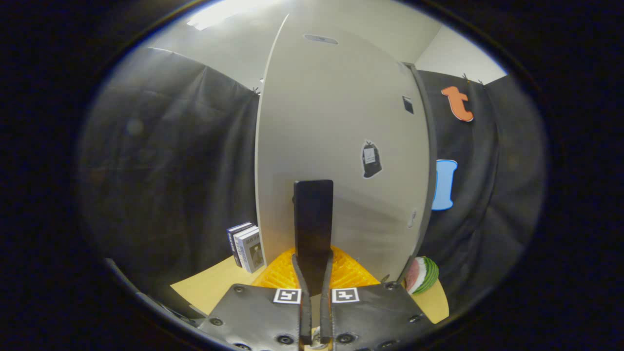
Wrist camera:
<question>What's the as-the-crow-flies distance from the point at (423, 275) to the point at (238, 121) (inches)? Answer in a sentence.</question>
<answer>The straight-line distance between the point at (423, 275) and the point at (238, 121) is 56.3 in.</answer>
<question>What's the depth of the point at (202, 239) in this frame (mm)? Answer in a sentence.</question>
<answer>In this image, the depth of the point at (202, 239) is roughly 661 mm.</answer>
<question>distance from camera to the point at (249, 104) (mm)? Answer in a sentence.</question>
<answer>The point at (249, 104) lies at roughly 972 mm from the camera.</answer>
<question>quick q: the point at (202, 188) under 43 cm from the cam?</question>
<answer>no</answer>
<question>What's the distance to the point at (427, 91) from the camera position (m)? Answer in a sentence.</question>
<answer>Along the camera's viewing axis, the point at (427, 91) is 0.589 m out.</answer>
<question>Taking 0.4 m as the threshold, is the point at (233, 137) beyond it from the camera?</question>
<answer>yes</answer>
